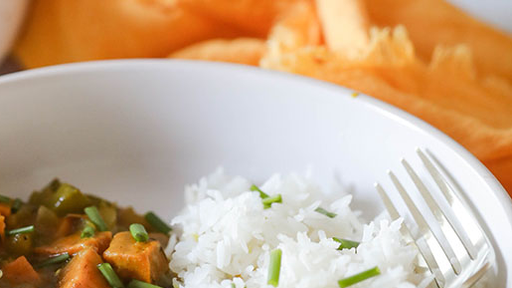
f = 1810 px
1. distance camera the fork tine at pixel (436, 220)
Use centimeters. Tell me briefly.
It's 51.2 cm away.
